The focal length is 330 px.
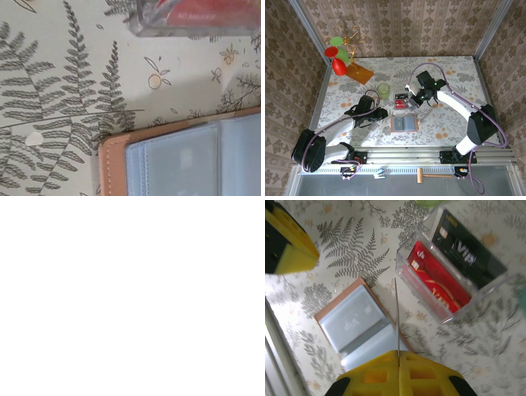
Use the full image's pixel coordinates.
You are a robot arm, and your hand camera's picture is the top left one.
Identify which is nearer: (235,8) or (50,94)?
(50,94)

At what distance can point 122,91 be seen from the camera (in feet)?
0.538

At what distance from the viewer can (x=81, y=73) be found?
0.495 feet

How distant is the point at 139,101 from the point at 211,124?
0.048 metres

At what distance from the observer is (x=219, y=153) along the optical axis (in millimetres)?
195

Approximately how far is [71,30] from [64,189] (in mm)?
70

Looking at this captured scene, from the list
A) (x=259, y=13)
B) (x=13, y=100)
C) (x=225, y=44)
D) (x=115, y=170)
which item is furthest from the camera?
(x=225, y=44)

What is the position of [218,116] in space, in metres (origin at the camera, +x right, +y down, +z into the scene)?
(0.055, 0.012, 0.203)

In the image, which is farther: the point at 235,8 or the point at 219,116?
the point at 219,116

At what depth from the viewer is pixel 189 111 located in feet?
0.630

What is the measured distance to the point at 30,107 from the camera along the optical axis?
0.138m

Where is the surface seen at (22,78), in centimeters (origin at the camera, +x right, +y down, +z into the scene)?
(-4.2, -0.7, 13.6)

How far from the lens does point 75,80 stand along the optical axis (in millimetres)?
149

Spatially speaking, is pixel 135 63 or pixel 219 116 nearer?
pixel 135 63

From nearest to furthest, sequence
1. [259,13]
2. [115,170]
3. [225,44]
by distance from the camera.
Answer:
[115,170] → [259,13] → [225,44]

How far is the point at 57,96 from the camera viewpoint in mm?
145

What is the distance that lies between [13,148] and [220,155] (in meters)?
0.118

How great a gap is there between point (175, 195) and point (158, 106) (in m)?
0.049

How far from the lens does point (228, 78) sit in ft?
0.696

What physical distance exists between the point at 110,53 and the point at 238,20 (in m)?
0.079

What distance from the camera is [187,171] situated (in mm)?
178

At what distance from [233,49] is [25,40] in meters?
0.133

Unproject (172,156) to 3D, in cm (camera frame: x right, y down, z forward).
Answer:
(2.2, 3.1, 17.1)
